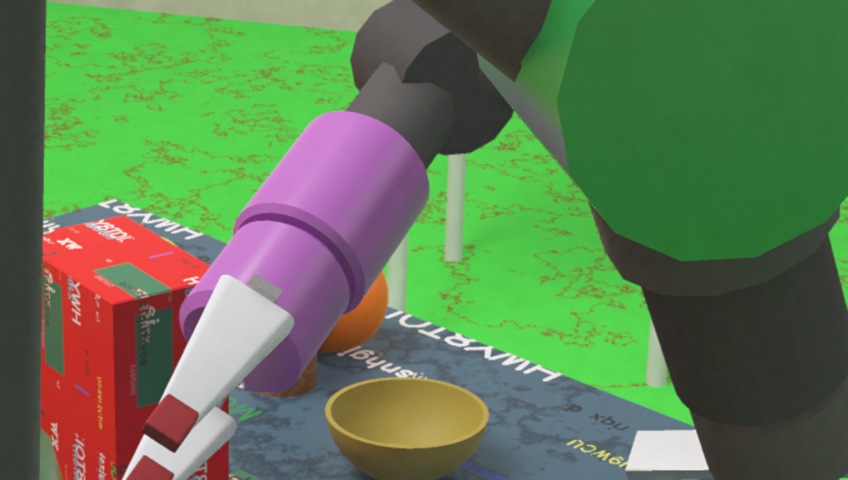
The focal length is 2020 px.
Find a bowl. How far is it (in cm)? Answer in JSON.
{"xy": [406, 424], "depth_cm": 117.7}
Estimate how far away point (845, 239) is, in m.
3.424
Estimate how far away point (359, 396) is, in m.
1.170
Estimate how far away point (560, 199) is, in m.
3.564
